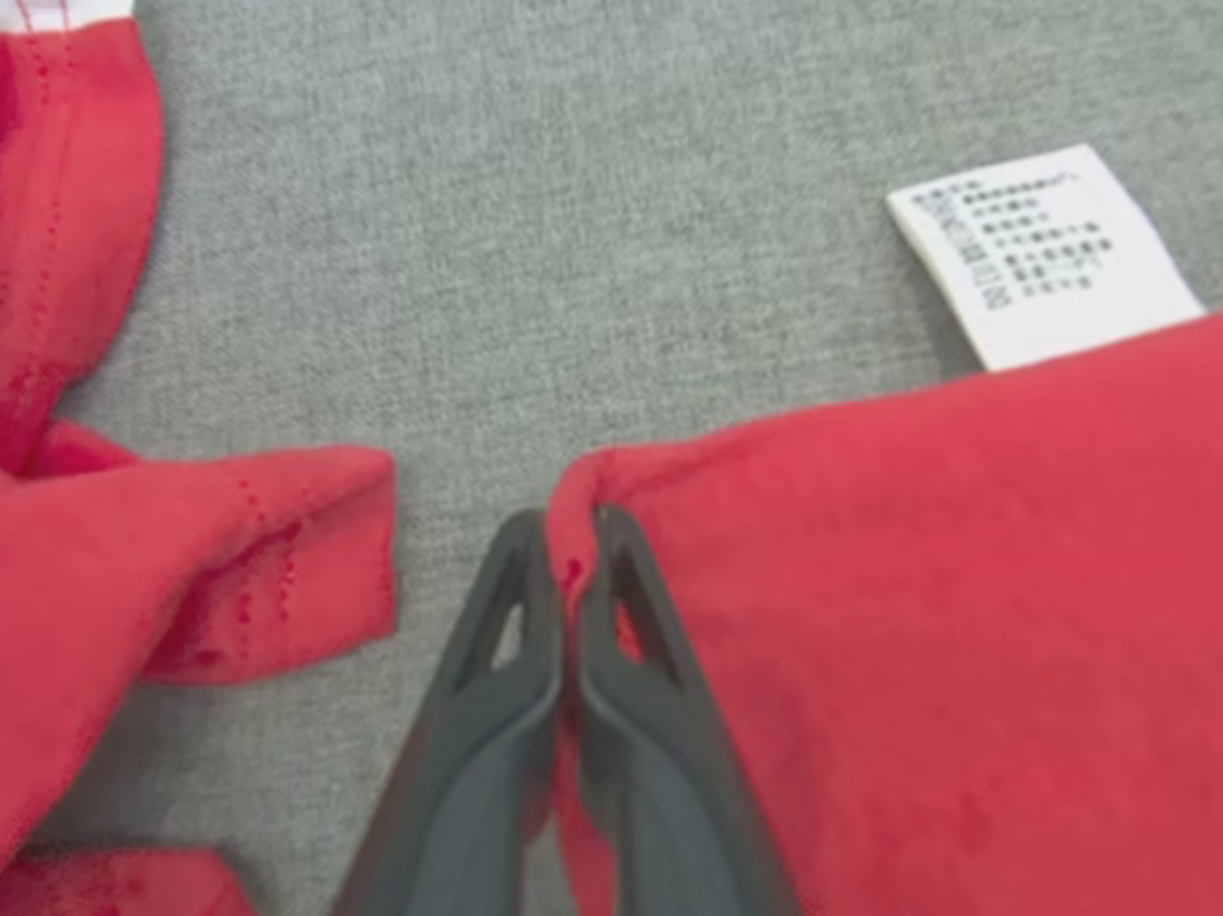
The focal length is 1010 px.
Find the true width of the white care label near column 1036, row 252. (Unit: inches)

1.1 in

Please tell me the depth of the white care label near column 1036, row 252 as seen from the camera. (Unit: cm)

11.8 cm

